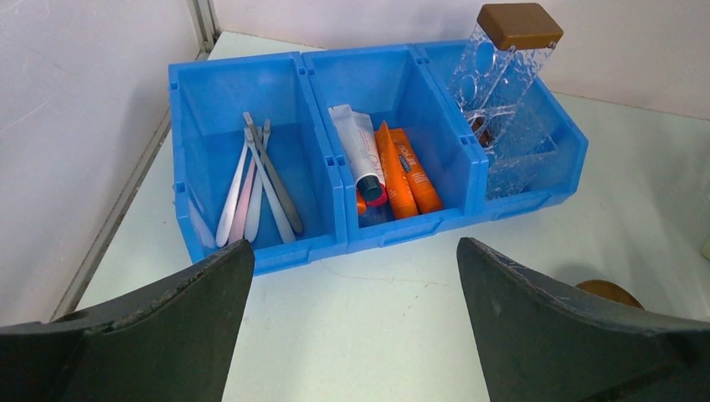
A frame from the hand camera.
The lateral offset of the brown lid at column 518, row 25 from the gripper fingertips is 0.176 m right.
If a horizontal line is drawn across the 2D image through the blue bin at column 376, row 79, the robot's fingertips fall below it.
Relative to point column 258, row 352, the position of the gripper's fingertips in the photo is higher.
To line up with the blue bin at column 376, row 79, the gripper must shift right.
